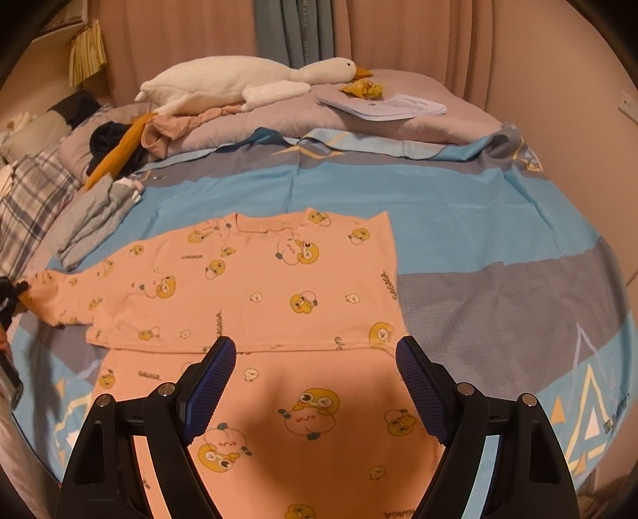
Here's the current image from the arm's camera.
Prompt: Could you check which is nearer to the camera, the point at column 501, row 134 or the point at column 290, row 396? Format: JSON
Response: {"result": "point at column 290, row 396"}

Prompt: What's the as-the-crow-flies distance from the point at column 290, row 396 to the point at column 286, row 184 in inches? Format: JSON
Response: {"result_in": 12.3}

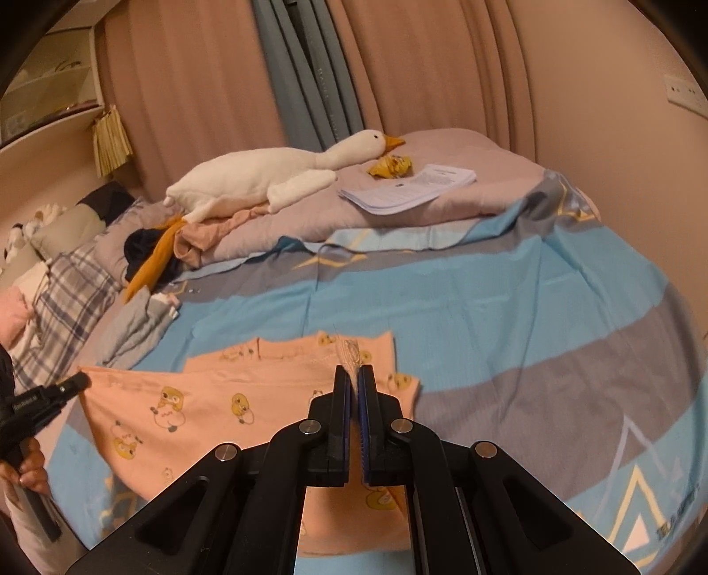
Prompt: Could you check which is nearer to the camera, the point at column 430, row 404 or the point at column 180, row 112? Format: JSON
Response: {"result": "point at column 430, row 404"}

Prompt: What's the as-the-crow-flies distance from the point at column 516, row 147 to the point at column 429, row 441 in inches? Format: JSON
Response: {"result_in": 61.4}

